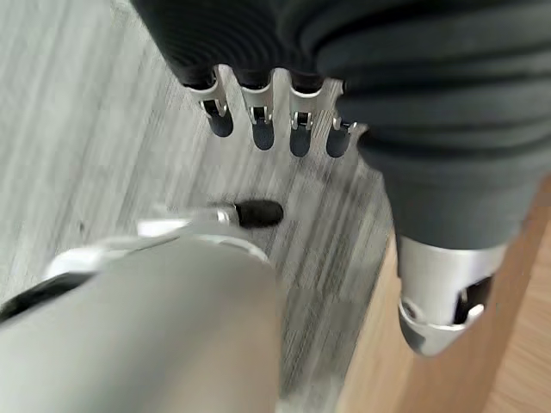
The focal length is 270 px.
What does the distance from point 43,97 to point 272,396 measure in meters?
0.698

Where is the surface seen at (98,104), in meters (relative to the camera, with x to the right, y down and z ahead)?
(-0.375, -0.239, 0.552)

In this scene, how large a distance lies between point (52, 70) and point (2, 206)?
29.5 cm

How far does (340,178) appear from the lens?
2.068 ft

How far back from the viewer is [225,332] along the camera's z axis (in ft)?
0.477

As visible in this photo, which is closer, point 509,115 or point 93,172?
point 509,115

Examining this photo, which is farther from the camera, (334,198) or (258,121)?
(334,198)

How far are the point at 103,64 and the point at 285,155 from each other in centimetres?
41.1

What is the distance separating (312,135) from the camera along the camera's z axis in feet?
2.019

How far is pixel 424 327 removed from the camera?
0.074 meters

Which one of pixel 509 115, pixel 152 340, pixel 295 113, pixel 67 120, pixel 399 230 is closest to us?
pixel 509 115

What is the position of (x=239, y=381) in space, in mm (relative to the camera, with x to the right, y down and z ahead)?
(-22, 82, 137)

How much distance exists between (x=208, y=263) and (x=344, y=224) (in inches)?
19.29

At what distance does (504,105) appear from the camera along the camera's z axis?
3.9 centimetres

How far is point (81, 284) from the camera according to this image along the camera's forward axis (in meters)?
0.144

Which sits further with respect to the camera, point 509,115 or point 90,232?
point 90,232

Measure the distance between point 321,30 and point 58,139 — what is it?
0.694 meters

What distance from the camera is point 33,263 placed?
560 mm

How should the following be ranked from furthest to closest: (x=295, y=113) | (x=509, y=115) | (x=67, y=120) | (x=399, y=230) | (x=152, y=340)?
1. (x=67, y=120)
2. (x=295, y=113)
3. (x=152, y=340)
4. (x=399, y=230)
5. (x=509, y=115)

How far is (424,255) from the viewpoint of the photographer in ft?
0.201

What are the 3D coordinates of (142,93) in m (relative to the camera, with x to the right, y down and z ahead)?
(-0.290, -0.266, 0.561)

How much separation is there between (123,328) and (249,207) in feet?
1.627

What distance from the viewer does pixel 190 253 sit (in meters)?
0.201
